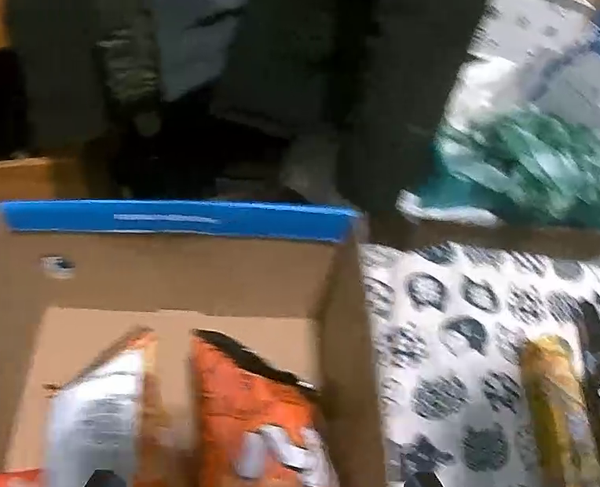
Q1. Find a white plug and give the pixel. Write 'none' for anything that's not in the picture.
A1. none

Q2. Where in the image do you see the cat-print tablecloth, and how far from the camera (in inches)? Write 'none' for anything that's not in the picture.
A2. [462, 371], 12.7 in

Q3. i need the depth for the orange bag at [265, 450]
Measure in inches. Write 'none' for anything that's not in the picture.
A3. 8.5 in.

